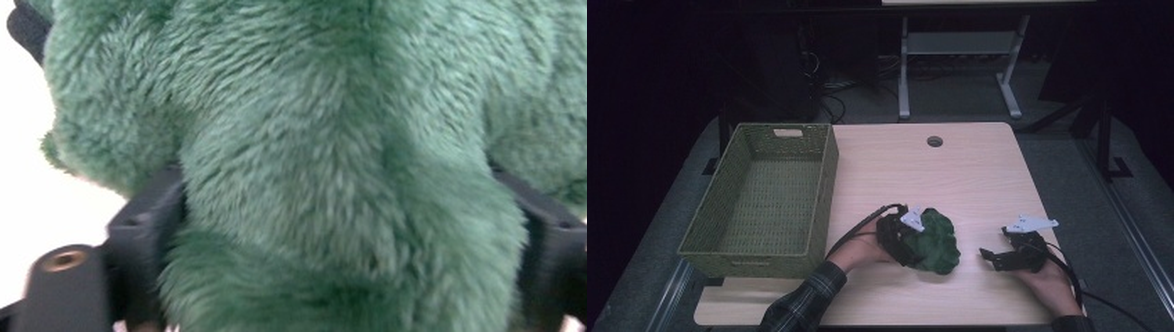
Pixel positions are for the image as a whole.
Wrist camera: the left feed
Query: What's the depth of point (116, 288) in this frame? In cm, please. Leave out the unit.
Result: 7.0
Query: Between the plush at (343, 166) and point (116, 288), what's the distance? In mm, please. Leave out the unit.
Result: 48
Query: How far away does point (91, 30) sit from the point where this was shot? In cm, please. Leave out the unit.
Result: 8.2
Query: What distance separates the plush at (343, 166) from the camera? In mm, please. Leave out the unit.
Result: 68
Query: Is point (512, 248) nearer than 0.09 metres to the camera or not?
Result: yes
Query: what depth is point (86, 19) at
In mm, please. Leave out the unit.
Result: 81
